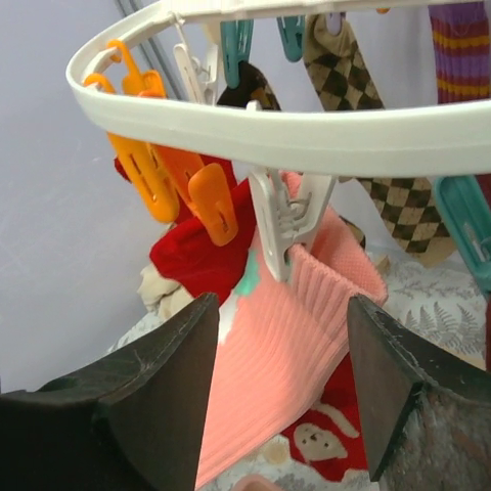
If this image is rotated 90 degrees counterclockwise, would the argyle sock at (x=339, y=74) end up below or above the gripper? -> Above.
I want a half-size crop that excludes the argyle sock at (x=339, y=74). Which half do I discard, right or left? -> Right.
